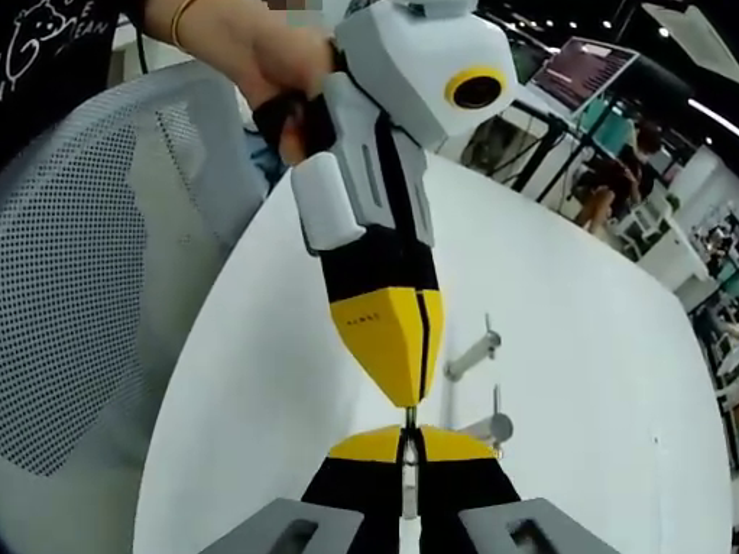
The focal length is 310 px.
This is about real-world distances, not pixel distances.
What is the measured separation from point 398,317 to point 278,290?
0.171 metres

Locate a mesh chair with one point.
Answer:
[45, 314]

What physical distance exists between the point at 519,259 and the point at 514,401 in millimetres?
217

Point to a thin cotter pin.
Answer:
(408, 485)

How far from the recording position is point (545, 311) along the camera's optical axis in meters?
0.338

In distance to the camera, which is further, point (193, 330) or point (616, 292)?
point (616, 292)

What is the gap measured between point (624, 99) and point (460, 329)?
1.848m

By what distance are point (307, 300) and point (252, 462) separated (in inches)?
5.37

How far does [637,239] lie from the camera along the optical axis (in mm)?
2570

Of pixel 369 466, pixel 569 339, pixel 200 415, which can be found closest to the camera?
pixel 369 466

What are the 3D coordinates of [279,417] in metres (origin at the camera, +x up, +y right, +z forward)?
(-0.093, -0.062, 0.186)

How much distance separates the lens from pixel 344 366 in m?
0.224

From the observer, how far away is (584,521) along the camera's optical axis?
6.59 inches

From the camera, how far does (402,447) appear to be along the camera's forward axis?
0.302 feet

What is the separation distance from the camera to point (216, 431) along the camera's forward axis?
0.165m

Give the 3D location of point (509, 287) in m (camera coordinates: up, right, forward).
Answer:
(-0.011, 0.169, 0.345)

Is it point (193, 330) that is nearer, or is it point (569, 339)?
point (193, 330)

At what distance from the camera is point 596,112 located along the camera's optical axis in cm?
120.3

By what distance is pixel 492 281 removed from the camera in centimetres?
34.0
